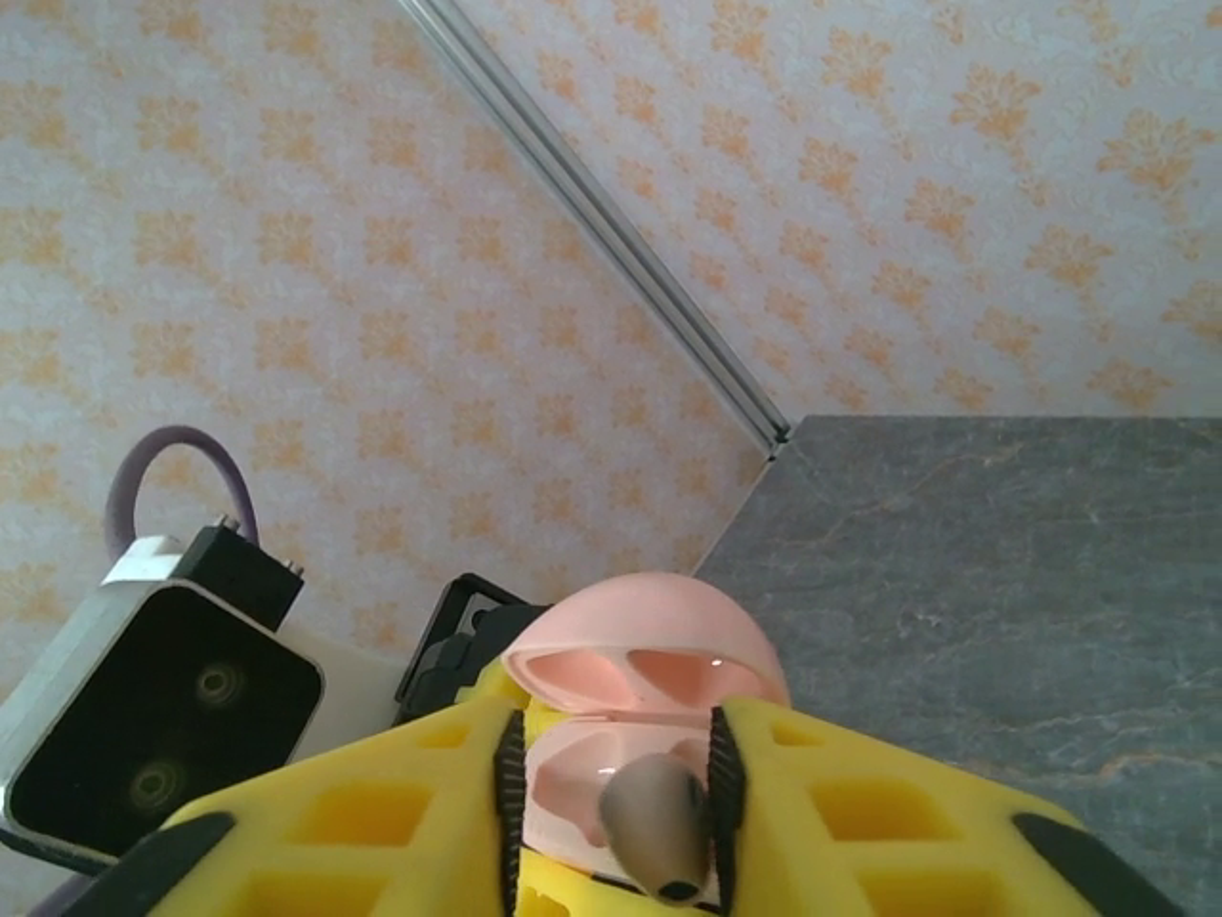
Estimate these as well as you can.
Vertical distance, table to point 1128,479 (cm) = 0.0
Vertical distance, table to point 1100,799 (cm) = 0.0
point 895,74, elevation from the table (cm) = 32.7
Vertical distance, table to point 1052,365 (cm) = 5.8
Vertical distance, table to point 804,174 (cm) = 28.4
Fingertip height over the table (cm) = 41.4
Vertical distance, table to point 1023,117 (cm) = 26.7
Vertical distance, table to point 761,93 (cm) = 35.8
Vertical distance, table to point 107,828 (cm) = 44.0
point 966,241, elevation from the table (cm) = 18.9
